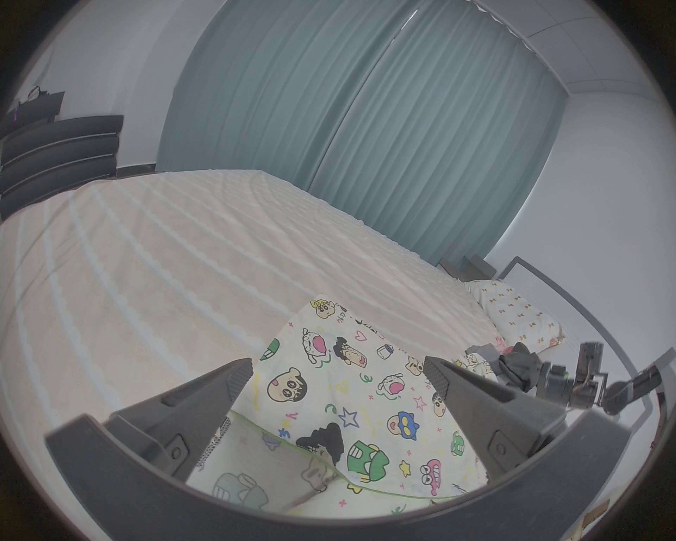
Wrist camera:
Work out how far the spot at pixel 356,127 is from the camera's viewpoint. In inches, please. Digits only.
42.6
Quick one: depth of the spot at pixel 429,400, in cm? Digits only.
24.3
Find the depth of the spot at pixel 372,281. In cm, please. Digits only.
51.3
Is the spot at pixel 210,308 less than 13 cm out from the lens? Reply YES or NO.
NO
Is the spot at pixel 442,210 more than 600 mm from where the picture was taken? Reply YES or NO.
YES
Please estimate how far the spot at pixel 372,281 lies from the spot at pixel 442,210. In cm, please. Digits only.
121.4
